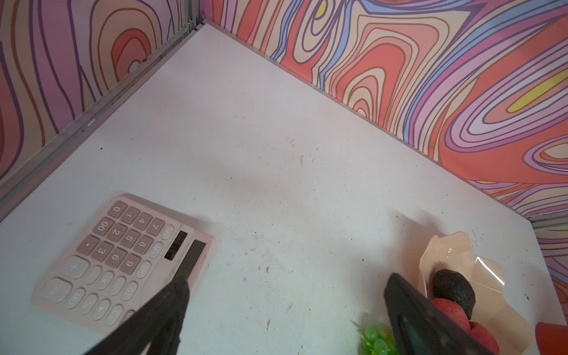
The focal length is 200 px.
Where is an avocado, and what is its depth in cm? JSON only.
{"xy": [450, 285], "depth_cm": 37.2}
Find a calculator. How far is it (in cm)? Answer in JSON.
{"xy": [135, 247], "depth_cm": 23.7}
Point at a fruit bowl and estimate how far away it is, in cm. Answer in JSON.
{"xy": [448, 253], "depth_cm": 41.5}
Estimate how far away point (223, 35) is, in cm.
46.7
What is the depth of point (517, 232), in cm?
60.6
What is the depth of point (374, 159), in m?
0.494
